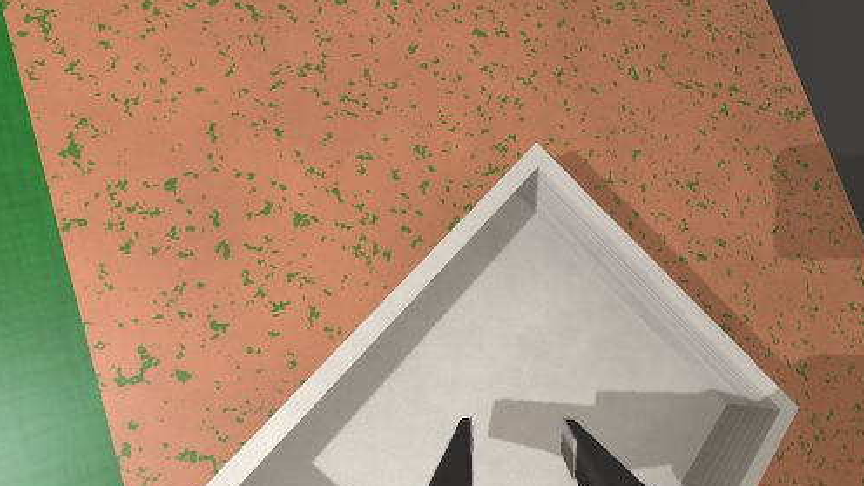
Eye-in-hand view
Prompt: Advance the TCP 0.014 meters along its approach direction: would it remain short of the tray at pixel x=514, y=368? (yes/no)
Response: Yes.

Prompt: The spot at pixel x=668, y=408 — depth? Answer in a sentence.
Response: It's 0.219 meters away.

Prompt: how much do we shift the wrist sideways to center the fingers on the spot at pixel x=668, y=408
Tell me briefly.
Response: Probably 0.076 meters right.

Prompt: how far is the tray off the gripper line vertically in the hand cam
Tell me briefly.
Response: About 0.016 meters up.

